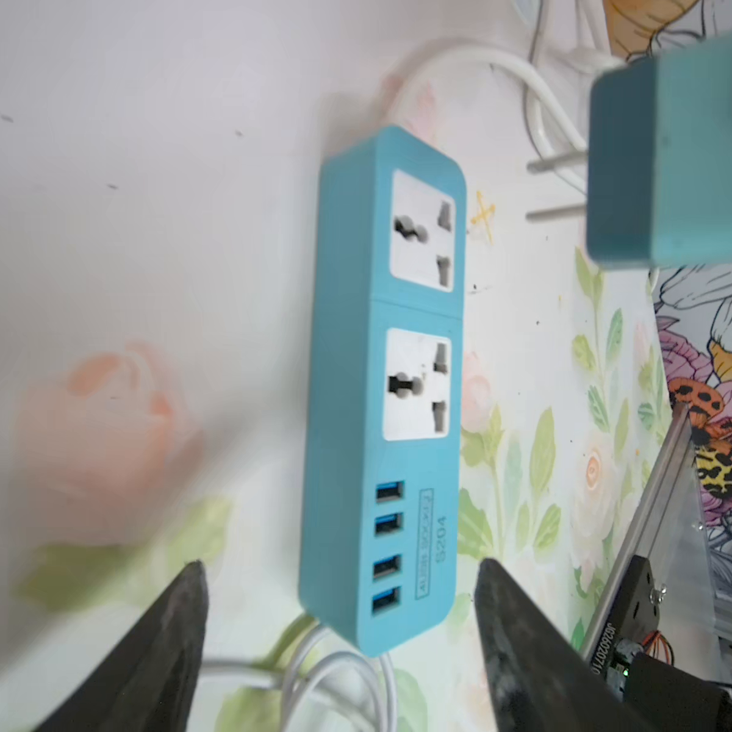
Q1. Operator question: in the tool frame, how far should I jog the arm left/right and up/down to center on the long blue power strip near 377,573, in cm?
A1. 1.0 cm right / 3.0 cm down.

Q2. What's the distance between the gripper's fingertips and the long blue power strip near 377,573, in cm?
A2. Roughly 4.1 cm.

